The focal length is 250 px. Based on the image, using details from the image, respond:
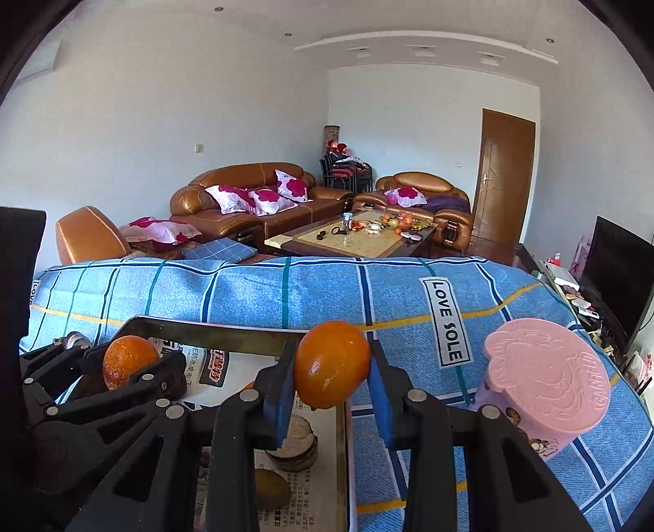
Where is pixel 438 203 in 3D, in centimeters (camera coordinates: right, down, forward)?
(139.9, -100.6, 292.0)

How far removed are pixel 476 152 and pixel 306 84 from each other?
2865 millimetres

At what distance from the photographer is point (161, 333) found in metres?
0.195

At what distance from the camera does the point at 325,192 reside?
10.637 feet

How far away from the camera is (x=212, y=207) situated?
2051 millimetres

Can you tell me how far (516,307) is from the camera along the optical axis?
219 mm

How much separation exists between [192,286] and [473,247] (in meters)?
3.601

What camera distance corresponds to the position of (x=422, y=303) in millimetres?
233

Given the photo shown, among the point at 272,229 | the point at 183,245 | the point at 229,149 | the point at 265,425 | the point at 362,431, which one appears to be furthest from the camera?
the point at 229,149

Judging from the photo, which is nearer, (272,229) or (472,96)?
(272,229)

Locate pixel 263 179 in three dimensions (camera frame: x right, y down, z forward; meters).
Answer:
(-0.772, -1.192, 2.681)

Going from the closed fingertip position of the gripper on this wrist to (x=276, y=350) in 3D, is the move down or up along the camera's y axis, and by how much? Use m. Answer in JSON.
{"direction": "down", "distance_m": 0.021}

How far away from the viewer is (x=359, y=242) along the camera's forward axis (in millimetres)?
1490

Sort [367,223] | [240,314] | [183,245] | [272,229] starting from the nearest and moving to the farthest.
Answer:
[240,314] < [183,245] < [367,223] < [272,229]

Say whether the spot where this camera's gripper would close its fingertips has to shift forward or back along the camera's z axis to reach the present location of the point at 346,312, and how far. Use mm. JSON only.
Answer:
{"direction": "forward", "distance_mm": 103}

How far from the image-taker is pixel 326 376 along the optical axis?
0.095m

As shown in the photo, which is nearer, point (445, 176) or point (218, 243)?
point (218, 243)

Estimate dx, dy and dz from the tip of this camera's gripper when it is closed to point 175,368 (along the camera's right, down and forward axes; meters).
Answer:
(-0.102, 0.020, 0.006)

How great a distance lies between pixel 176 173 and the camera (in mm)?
2011

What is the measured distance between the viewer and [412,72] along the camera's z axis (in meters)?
2.880

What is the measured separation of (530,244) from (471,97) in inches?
96.78

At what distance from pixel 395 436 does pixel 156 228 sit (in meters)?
1.508

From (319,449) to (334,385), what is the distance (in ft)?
0.284

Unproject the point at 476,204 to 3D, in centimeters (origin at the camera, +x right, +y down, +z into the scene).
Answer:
(232.2, -123.0, 336.1)

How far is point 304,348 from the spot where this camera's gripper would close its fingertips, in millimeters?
30

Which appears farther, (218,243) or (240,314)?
(218,243)

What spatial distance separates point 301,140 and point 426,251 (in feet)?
9.062
